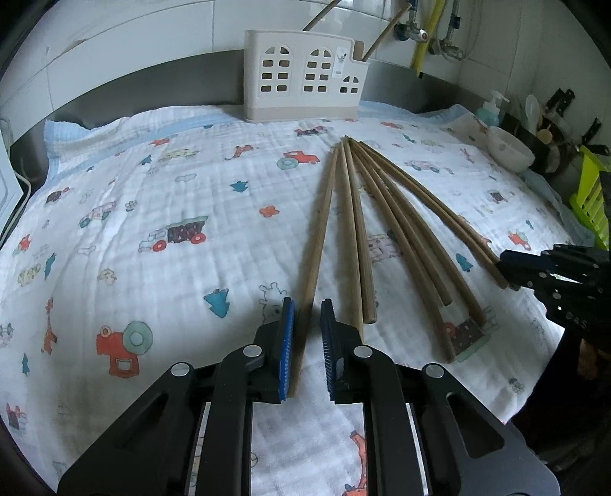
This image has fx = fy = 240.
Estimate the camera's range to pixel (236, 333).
0.11 m
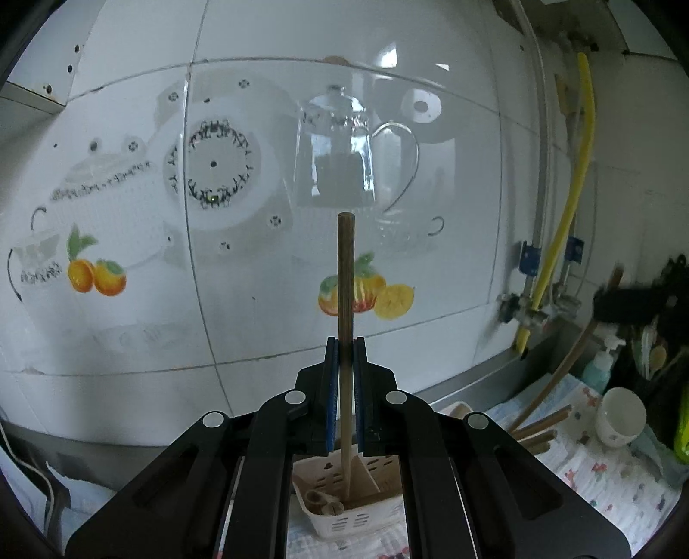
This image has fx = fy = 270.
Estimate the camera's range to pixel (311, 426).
0.07 m
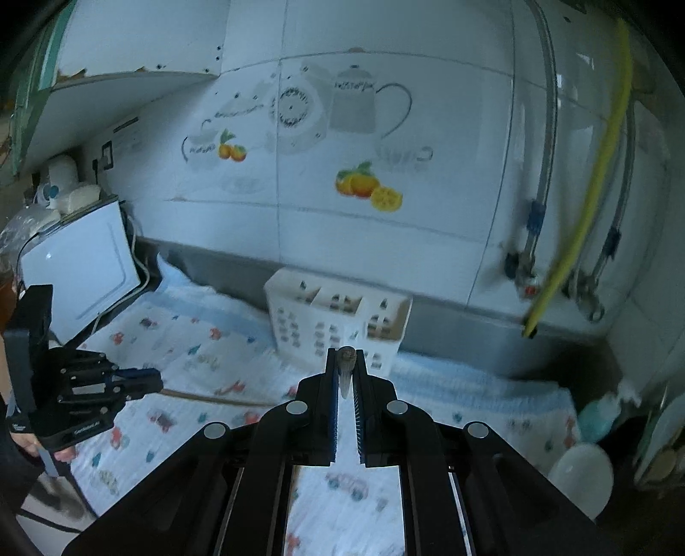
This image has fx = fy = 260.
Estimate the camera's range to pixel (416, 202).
0.34 m
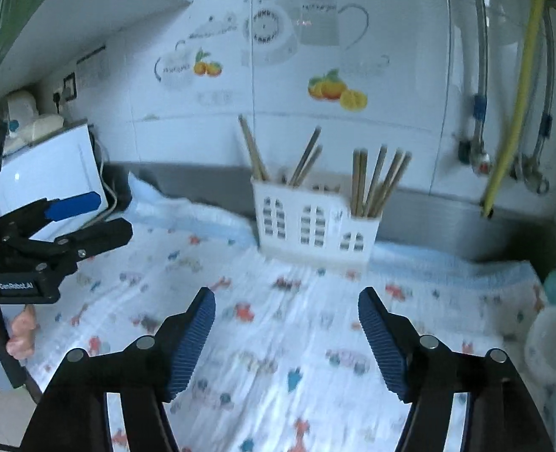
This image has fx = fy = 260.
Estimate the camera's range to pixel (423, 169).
0.39 m
